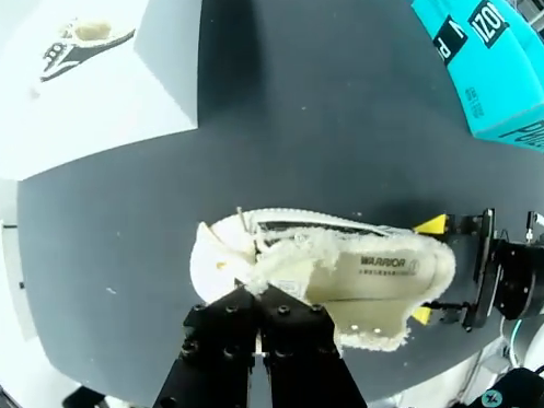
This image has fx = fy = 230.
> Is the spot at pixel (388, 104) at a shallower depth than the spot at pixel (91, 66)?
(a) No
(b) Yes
a
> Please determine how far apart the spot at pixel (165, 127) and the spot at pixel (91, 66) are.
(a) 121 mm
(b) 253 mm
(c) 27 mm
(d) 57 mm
a
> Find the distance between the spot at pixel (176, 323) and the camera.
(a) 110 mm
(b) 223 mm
b
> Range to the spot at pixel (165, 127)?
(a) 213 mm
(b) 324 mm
a
